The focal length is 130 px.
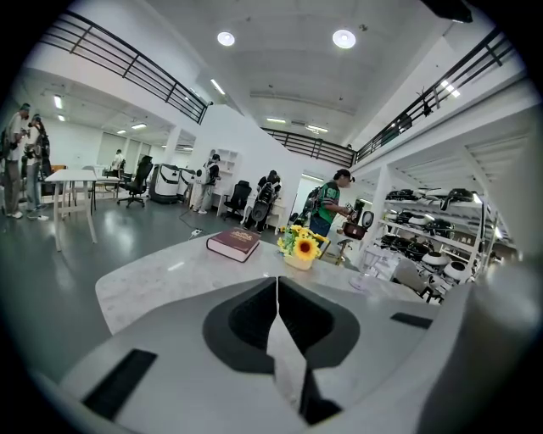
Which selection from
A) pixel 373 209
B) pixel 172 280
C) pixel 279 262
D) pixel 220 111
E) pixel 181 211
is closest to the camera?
pixel 172 280

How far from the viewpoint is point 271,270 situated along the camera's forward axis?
0.436 m

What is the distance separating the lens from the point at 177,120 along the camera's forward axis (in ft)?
8.808

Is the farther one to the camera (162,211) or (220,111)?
(220,111)

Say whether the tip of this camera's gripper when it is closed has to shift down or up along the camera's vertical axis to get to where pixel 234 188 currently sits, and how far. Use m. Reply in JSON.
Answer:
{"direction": "up", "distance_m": 0.827}

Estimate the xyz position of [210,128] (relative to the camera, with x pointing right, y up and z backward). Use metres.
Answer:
(-2.028, 2.781, -3.353)

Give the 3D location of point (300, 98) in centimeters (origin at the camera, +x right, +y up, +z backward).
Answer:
(99.1, 454.2, -388.4)

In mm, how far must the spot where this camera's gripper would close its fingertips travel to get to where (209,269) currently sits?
319

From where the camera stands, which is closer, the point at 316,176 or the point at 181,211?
the point at 181,211

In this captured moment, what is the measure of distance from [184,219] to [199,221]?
338 mm

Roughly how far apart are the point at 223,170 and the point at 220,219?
144.8 centimetres

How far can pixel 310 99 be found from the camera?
3742 millimetres

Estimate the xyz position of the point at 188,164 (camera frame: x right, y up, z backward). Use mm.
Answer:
(-2751, 1668, -3491)

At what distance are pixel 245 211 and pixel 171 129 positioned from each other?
3.431 metres

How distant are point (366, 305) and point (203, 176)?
3647mm

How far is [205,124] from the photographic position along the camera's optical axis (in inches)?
131.53

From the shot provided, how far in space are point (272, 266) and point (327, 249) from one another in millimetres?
2191

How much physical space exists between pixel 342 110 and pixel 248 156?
157.09 inches

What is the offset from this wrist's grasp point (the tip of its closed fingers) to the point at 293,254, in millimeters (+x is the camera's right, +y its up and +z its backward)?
(63, -91, -356)

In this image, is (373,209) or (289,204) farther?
(289,204)

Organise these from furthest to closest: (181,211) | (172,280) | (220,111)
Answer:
(220,111), (181,211), (172,280)

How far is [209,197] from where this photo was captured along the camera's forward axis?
133.87 inches

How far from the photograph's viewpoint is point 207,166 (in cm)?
307.3

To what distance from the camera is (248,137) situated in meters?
3.384

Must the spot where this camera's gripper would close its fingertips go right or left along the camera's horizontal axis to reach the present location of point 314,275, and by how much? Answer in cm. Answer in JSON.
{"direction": "right", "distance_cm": 14.9}

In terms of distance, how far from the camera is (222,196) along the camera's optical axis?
3295 millimetres
